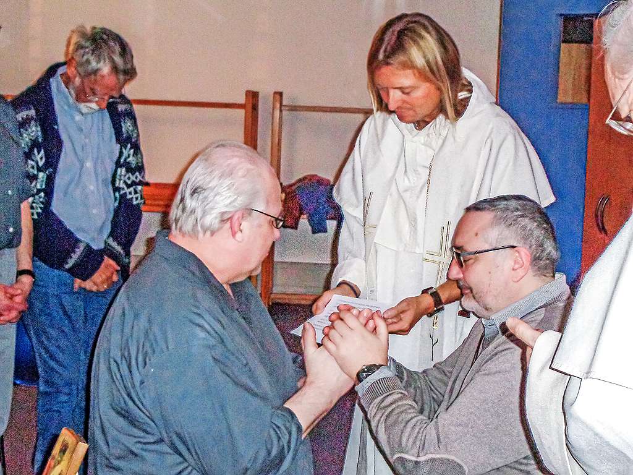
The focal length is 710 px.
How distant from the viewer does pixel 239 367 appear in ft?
4.15

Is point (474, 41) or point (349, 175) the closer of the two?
point (349, 175)

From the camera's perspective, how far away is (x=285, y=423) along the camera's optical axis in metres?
1.32

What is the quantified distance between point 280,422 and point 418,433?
10.3 inches

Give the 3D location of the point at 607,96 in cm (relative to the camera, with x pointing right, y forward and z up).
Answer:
(101, 245, 49)

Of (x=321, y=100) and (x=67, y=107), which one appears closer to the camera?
(x=67, y=107)

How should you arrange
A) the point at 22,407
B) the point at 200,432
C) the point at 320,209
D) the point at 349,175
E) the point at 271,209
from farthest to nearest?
the point at 320,209
the point at 22,407
the point at 349,175
the point at 271,209
the point at 200,432

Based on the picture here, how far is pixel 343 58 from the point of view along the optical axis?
5.58m

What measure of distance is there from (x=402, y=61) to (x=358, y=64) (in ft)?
12.7

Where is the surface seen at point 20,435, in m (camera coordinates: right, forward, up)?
(-1.31, 3.14, -0.88)

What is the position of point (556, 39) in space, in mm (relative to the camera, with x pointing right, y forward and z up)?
(1025, 3023, 843)

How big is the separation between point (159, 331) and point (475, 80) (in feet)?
3.91

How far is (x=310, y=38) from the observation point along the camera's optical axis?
559cm

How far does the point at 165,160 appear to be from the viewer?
226 inches

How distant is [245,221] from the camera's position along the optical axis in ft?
4.60

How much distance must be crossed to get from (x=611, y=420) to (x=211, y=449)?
2.24ft

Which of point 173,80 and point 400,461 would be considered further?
point 173,80

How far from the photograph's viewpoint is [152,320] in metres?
1.25

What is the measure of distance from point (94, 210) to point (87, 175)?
134 millimetres

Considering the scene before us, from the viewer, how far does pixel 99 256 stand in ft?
8.63

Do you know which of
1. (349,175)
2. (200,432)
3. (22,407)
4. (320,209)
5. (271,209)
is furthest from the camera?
(320,209)

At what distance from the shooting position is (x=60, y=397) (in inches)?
100

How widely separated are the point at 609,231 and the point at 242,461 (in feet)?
5.96
